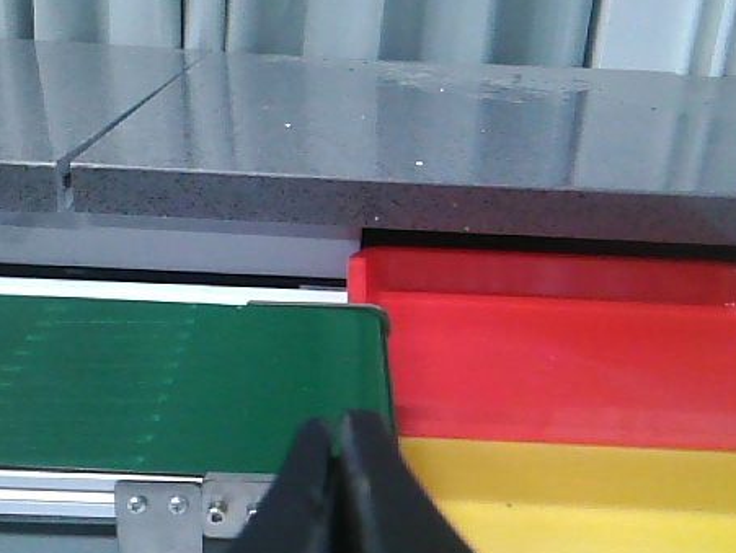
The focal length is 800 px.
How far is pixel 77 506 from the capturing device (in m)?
0.307

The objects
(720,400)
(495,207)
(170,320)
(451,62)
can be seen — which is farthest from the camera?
(451,62)

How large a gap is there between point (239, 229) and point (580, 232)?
0.841ft

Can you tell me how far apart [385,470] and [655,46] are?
123.8cm

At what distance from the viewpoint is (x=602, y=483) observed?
0.406 meters

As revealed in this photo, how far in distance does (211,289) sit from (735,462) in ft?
1.248

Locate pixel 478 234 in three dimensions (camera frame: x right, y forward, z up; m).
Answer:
(0.086, 0.630, 0.033)

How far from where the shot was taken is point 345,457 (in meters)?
0.098

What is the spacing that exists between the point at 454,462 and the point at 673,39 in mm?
992

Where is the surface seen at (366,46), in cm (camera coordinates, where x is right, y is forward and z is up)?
(-0.3, 120.8, 34.7)

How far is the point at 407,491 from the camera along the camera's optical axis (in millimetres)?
90

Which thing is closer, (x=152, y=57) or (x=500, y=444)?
(x=500, y=444)

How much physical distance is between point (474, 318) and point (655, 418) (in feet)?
0.496

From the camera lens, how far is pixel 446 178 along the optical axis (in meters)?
0.602

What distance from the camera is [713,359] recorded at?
0.555 m

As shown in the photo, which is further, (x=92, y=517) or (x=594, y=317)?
(x=594, y=317)

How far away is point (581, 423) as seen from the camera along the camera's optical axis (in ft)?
1.556

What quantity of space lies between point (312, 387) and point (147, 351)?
86 mm

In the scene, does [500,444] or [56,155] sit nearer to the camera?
[500,444]

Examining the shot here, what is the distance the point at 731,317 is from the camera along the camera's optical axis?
61.9cm

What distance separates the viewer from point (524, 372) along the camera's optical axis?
20.67 inches

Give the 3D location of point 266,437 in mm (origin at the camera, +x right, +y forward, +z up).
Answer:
(-42, 332, -67)

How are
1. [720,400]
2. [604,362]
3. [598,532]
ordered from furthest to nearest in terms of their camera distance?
[604,362], [720,400], [598,532]
